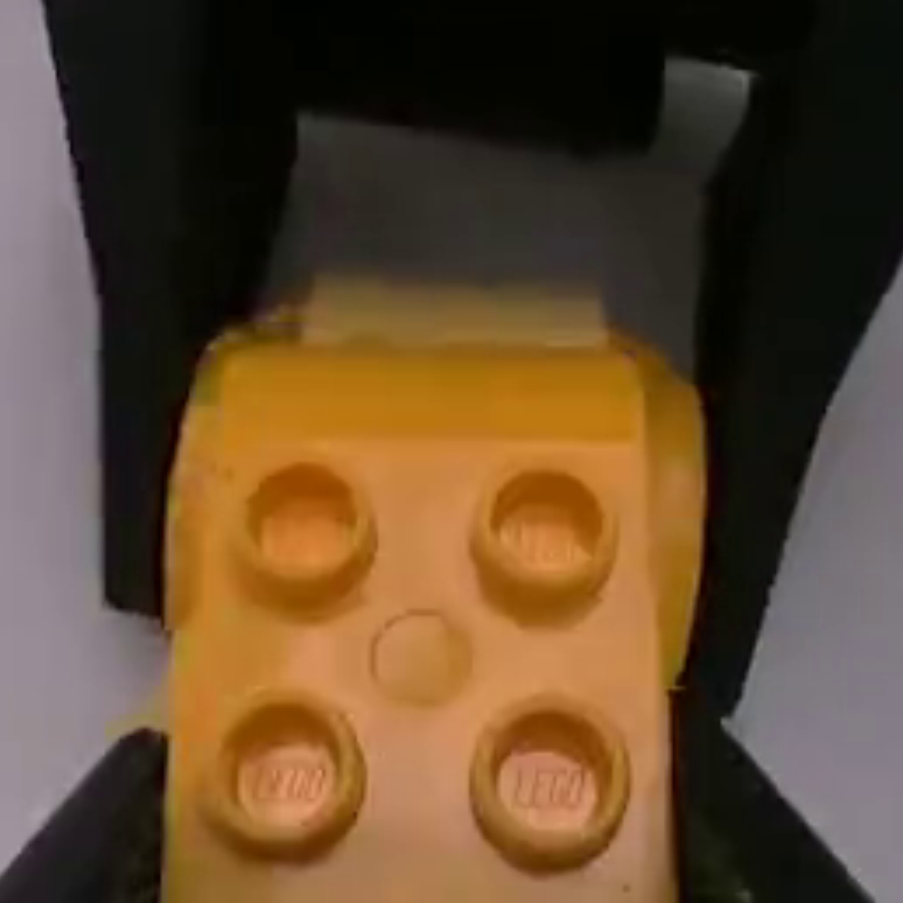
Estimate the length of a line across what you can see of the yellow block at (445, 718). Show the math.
True size ≈ 3.2 cm
Edge pixels: (169, 708), (665, 726)
Size in pixels = √((665 − 169)² + (726 − 708)²) = 496 px
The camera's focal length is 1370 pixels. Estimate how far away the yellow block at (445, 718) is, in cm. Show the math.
Distance from the camera = focal length × true size ÷ size in pixels = 1370 × 3.2 ÷ 496 = 8.8 cm
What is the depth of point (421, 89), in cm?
18.8
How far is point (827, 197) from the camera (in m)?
0.137
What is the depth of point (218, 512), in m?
0.094
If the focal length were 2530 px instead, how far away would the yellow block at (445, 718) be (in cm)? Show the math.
Distance from the camera = focal length × true size ÷ size in pixels = 2530 × 3.2 ÷ 496 = 16.3 cm
